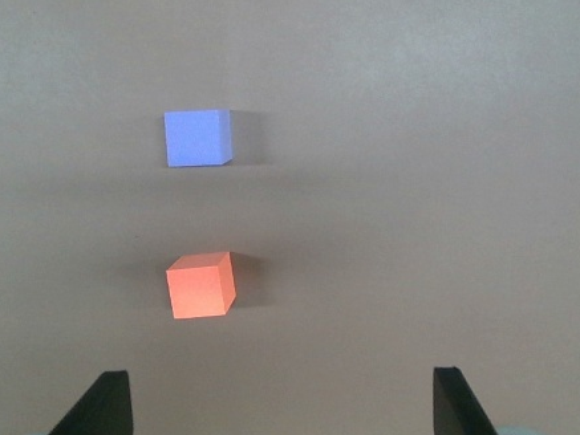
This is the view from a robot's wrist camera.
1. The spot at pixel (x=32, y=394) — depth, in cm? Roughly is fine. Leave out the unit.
74
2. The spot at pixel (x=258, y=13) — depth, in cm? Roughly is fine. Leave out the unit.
59
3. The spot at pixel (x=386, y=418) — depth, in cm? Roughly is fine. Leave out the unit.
69
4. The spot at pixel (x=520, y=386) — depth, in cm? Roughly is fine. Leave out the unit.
66
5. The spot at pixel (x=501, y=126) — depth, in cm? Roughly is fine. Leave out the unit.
59
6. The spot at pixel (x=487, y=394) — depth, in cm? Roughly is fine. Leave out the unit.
67
